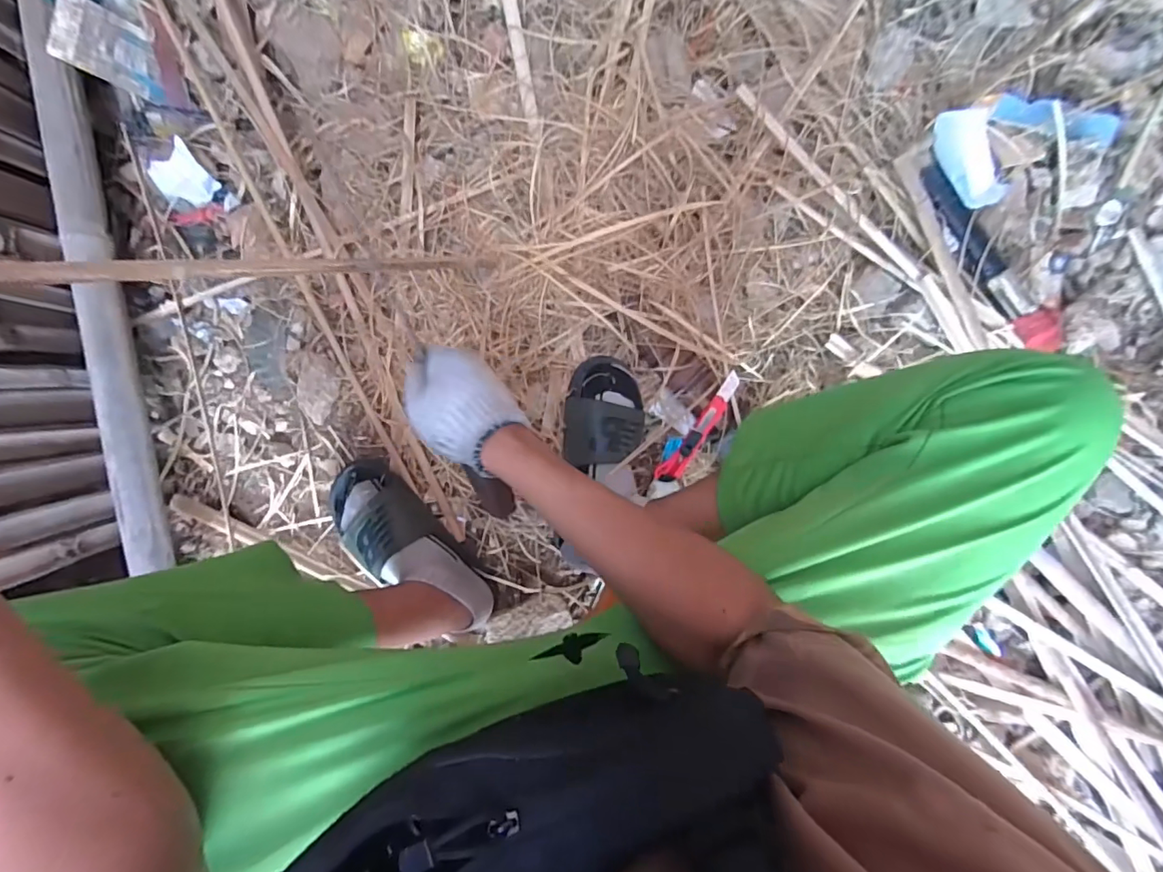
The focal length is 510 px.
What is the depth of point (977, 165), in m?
0.669
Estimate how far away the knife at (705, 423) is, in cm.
70.1
